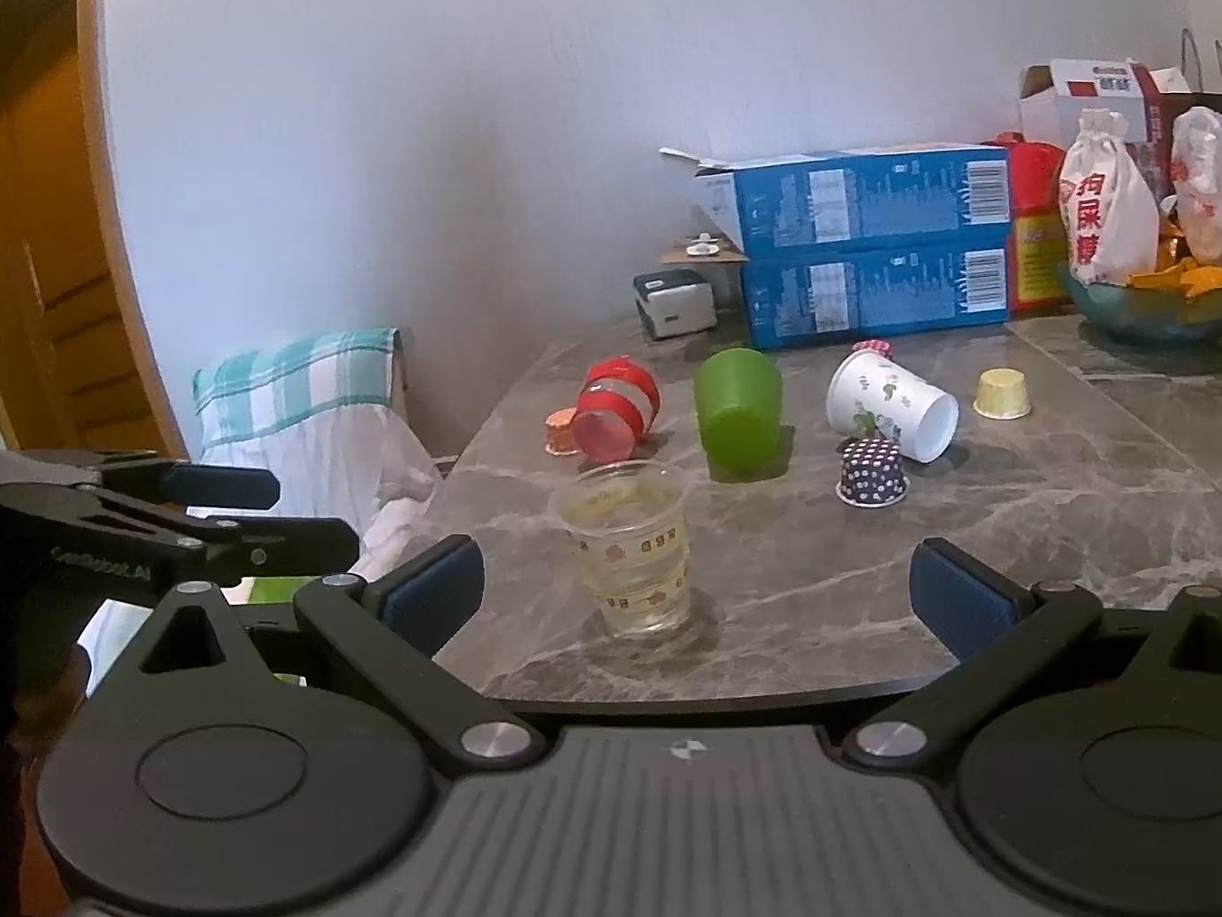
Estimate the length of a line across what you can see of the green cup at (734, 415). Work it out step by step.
Physical span ≈ 6.2 cm
Endpoints: (696, 418), (781, 412)
Apparent span = √((781 − 696)² + (418 − 412)²) = 85 px
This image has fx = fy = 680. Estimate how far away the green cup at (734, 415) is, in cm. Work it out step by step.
Depth = focal length × physical span ÷ apparent span = 680 × 6.2 ÷ 85 = 49.6 cm
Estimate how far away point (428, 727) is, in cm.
5.6
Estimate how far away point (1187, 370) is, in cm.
50.7
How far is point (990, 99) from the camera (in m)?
0.871
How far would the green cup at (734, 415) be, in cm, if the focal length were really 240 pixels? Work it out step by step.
Depth = focal length × physical span ÷ apparent span = 240 × 6.2 ÷ 85 = 17.5 cm
